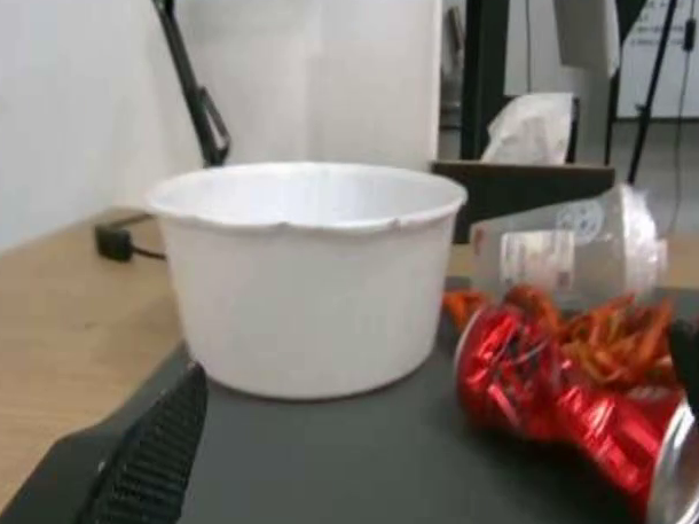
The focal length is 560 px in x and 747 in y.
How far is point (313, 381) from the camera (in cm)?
34.5
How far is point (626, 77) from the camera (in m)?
2.413
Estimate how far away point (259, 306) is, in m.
0.325
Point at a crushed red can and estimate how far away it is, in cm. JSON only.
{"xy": [582, 428], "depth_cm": 24.4}
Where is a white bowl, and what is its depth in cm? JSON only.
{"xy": [306, 278], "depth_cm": 31.8}
